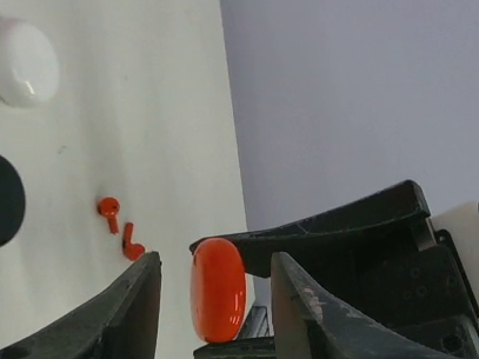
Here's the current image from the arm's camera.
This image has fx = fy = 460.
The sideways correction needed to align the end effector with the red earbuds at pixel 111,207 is 3.1 inches left.
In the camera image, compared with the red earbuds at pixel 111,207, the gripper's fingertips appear lower.
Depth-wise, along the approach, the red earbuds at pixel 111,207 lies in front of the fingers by 5.3 inches.
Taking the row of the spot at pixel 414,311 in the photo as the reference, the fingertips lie above it.
